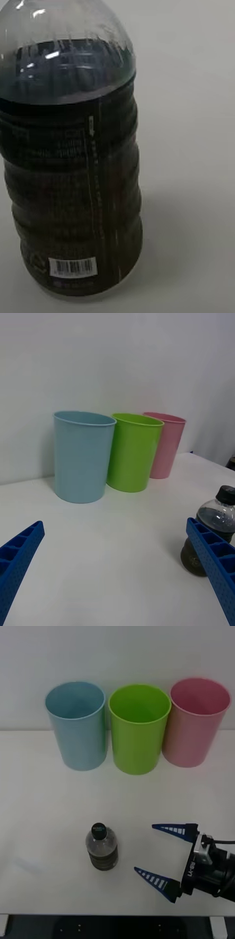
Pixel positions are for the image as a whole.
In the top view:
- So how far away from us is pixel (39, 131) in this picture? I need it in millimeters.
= 177
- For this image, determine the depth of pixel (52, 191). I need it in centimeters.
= 19.6
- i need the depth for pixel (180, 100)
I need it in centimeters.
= 40.9
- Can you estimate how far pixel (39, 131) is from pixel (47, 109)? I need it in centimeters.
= 1.0
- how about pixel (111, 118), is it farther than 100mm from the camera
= yes
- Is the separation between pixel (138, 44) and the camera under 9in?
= no
